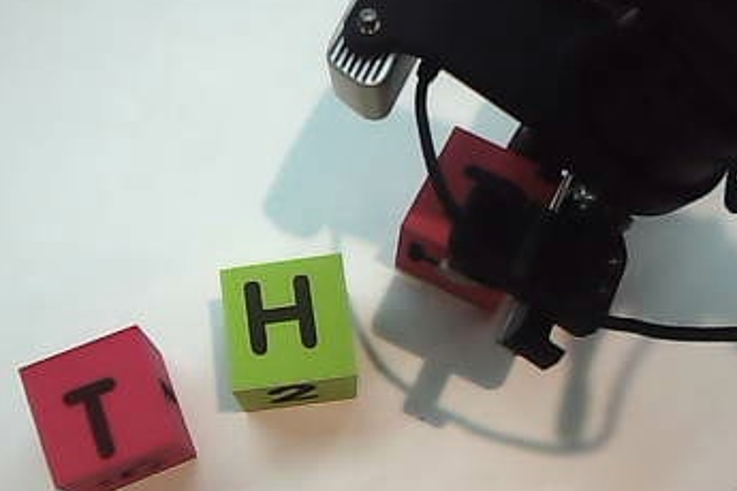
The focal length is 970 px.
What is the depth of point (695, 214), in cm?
44.6
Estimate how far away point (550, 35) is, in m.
0.30
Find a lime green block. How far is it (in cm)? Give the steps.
Position in the image: (289, 325)
Endpoints: (228, 340), (351, 325)
Span in pixels = sqrt((351 - 228)**2 + (340 - 325)**2) = 124 px
Actual span ~ 4.9 cm
Distance from the camera = focal length * actual span / span in pixels = 970 * 4.9 / 124 = 38.3 cm
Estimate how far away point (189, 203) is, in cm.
45.6
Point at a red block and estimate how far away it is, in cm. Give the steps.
Position in the image: (103, 404)
Endpoints: (81, 347), (131, 481)
Span in pixels = sqrt((131 - 81)**2 + (481 - 347)**2) = 143 px
Actual span ~ 5.9 cm
Distance from the camera = focal length * actual span / span in pixels = 970 * 5.9 / 143 = 40.0 cm
